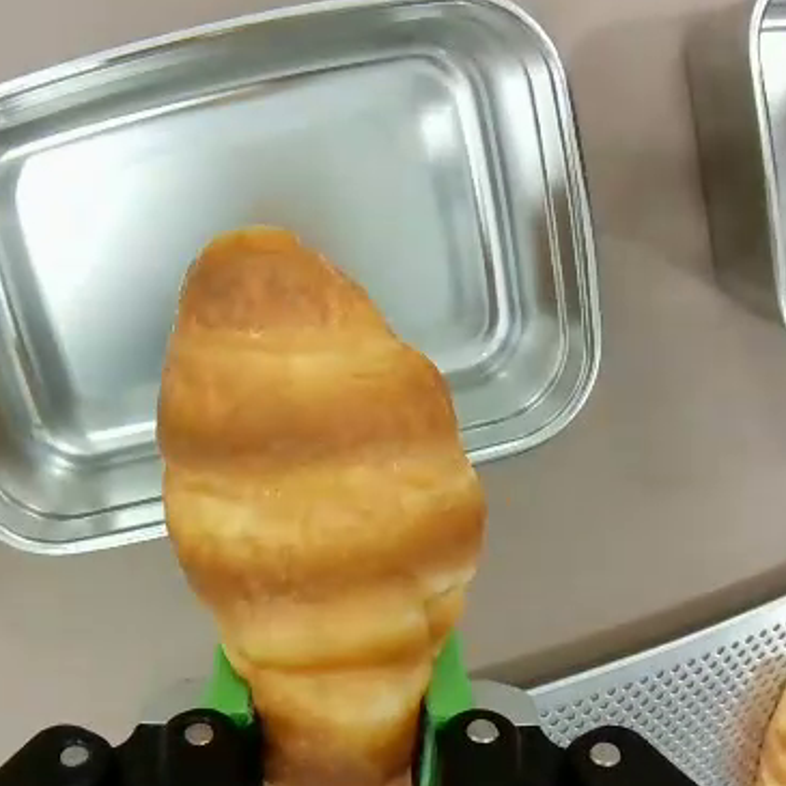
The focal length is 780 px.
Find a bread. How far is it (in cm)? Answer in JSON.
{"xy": [315, 511], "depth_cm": 10.4}
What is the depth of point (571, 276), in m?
0.210
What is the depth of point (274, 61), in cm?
20.8
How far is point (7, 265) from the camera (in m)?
0.232
